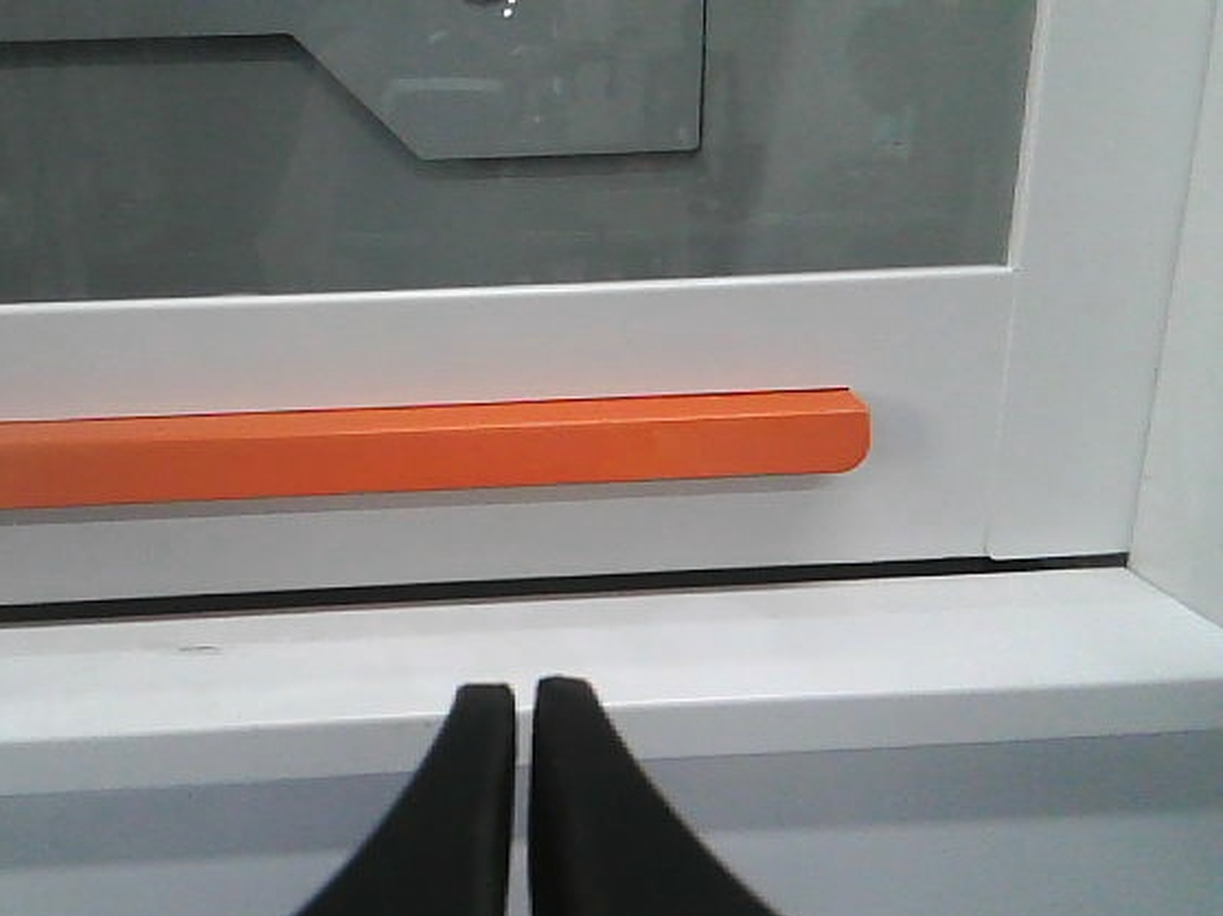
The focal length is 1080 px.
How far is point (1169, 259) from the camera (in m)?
0.356
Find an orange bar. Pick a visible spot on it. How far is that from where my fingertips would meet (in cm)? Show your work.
Where the fingertips would meet: at (531, 760), depth ≈ 12.0 cm
Orange bar: at (768, 432), depth ≈ 35.0 cm
Ahead = object depth - fingertip depth = 35.0 - 12.0 = 23.0 cm
Right of the fingertips ≈ 7.7 cm
Down from the fingertips ≈ -4.9 cm
Distance = sqrt(ahead^2 + right^2 + down^2) = sqrt(23.0^2 + 7.7^2 + (-4.9)^2) = 24.7 cm
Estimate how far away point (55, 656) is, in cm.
35.2
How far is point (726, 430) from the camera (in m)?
0.349
